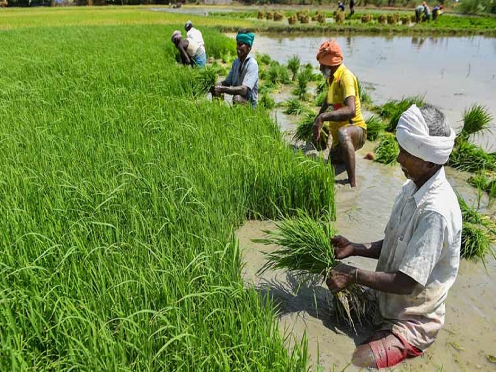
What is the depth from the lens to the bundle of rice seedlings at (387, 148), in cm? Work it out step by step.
Edge pixels: (386, 132), (386, 164)
Physical size across the line of sight ≈ 36.4 cm
Size in the image = 164 - 132 = 32 px
Focal length ≈ 390 px
Depth = focal length × physical size / size in the image = 390 × 36.4 / 32 = 443.6 cm
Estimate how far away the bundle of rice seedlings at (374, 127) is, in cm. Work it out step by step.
Edge pixels: (374, 114), (374, 140)
Physical size across the line of sight ≈ 33.2 cm
Size in the image = 140 - 114 = 26 px
Depth = focal length × physical size / size in the image = 390 × 33.2 / 26 = 498.0 cm
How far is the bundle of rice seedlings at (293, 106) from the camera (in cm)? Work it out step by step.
Edge pixels: (285, 106), (304, 106)
Physical size across the line of sight ≈ 30.4 cm
Size in the image = 304 - 285 = 19 px
Depth = focal length × physical size / size in the image = 390 × 30.4 / 19 = 624.0 cm
